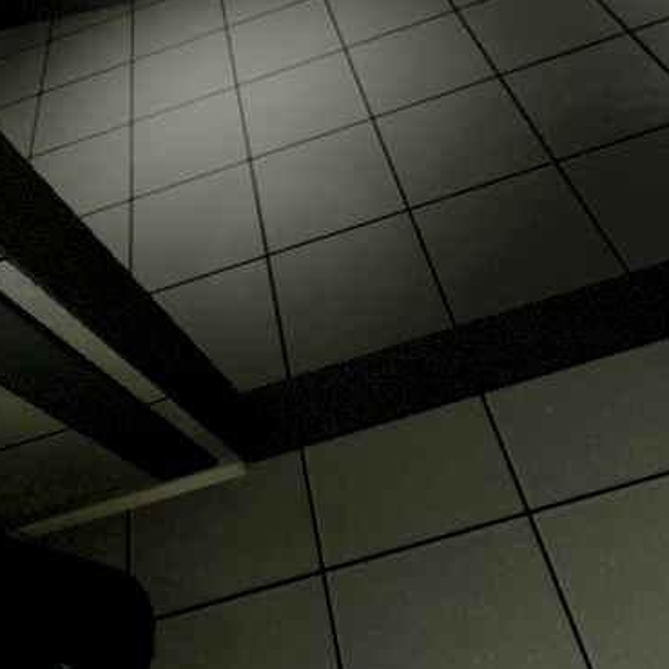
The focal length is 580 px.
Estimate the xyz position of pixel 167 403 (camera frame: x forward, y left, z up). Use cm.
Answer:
(123, 35, -14)

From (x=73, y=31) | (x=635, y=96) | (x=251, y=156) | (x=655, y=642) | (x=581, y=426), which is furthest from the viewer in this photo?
(x=73, y=31)

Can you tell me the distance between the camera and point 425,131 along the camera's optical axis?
2.07 meters

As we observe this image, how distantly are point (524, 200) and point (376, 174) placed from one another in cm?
52

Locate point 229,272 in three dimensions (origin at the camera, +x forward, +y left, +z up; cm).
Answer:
(196, 35, 22)

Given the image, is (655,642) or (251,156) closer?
(655,642)

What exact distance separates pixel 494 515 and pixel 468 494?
0.07m

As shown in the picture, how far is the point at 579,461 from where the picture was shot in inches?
55.3

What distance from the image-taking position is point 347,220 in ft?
6.39

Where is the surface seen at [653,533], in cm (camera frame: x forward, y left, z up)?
(130, -70, -43)

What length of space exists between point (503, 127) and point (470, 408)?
1.05 metres

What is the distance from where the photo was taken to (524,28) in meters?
2.22

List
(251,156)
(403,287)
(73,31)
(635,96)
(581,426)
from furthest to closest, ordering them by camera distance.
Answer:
1. (73,31)
2. (251,156)
3. (635,96)
4. (403,287)
5. (581,426)

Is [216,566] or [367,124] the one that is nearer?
[216,566]

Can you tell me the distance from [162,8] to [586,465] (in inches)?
119

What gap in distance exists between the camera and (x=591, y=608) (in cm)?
126

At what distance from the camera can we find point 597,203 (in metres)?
1.74

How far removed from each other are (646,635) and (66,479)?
4.33 feet

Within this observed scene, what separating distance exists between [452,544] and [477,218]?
976 mm

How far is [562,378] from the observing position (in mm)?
1510

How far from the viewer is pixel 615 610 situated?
4.11 feet

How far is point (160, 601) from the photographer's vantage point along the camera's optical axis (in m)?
1.49

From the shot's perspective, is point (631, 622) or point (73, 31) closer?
point (631, 622)
